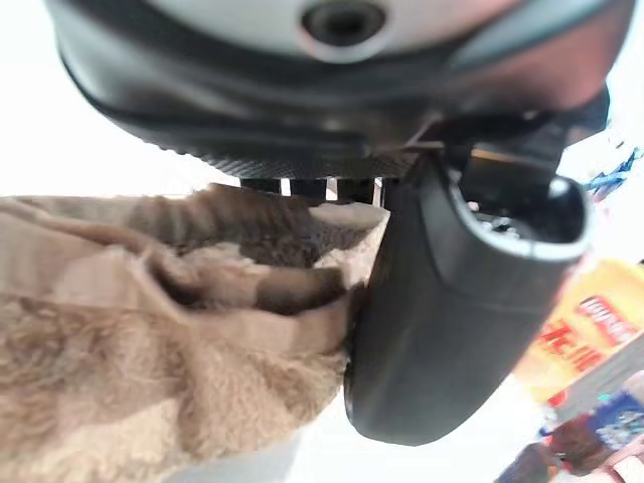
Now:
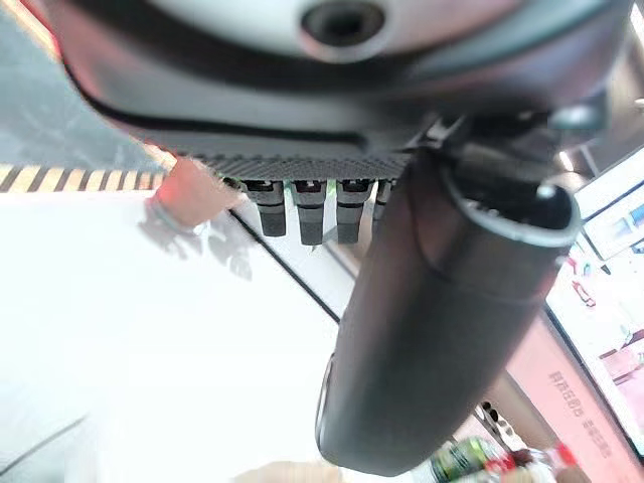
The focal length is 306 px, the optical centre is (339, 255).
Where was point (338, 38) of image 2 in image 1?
on the gripper
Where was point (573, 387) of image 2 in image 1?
hidden
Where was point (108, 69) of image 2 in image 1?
on the gripper
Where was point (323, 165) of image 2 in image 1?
on the gripper
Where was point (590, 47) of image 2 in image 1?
on the gripper
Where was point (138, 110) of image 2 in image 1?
on the gripper
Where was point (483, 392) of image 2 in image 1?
on the gripper
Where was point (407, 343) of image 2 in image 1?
on the gripper
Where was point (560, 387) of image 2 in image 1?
hidden
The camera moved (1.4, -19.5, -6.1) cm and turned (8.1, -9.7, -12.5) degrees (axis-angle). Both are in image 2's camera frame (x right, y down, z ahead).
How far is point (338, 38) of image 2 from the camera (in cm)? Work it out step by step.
Same point in image 1: it moves with the camera, so can't triangulate
Estimated depth ≈ 4.3 cm
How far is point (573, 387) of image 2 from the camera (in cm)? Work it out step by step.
Same point in image 1: hidden, so can't triangulate
Estimated depth ≈ 153.2 cm
